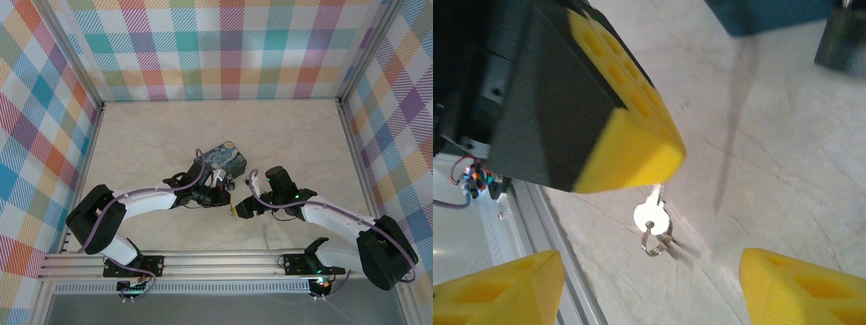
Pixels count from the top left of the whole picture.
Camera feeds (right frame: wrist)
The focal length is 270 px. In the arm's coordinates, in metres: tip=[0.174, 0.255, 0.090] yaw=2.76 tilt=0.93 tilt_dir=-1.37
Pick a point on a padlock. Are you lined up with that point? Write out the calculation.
Padlock: at (842, 41)
Going straight down, the gripper lands at: (734, 252)
Error right in the image ~ 0.071 m
Error up in the image ~ 0.100 m
Image right, in the arm's axes = (cos(yaw), sin(yaw)) = (cos(2.76), sin(2.76)) = (-0.928, 0.372)
Image up, in the arm's axes = (-sin(yaw), cos(yaw)) = (-0.372, -0.928)
Move = error right * image right + error up * image up = 0.071 * (-0.928, 0.372) + 0.100 * (-0.372, -0.928) = (-0.103, -0.066) m
Goal = tip + move = (0.174, 0.255) + (-0.103, -0.066) = (0.071, 0.189) m
Length of the move = sqrt((-0.103)**2 + (-0.066)**2) = 0.122 m
Lined up (within 0.02 m)? 0.122 >= 0.02, so no
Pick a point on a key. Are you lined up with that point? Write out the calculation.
Key: at (651, 215)
Going straight down, the gripper lands at: (734, 252)
Error right in the image ~ -0.013 m
Error up in the image ~ 0.019 m
Image right, in the arm's axes = (cos(yaw), sin(yaw)) = (cos(2.76), sin(2.76)) = (-0.928, 0.372)
Image up, in the arm's axes = (-sin(yaw), cos(yaw)) = (-0.372, -0.928)
Move = error right * image right + error up * image up = -0.013 * (-0.928, 0.372) + 0.019 * (-0.372, -0.928) = (0.005, -0.022) m
Goal = tip + move = (0.174, 0.255) + (0.005, -0.022) = (0.179, 0.233) m
Length of the move = sqrt(0.005**2 + (-0.022)**2) = 0.023 m
Lined up (within 0.02 m)? 0.023 >= 0.02, so no
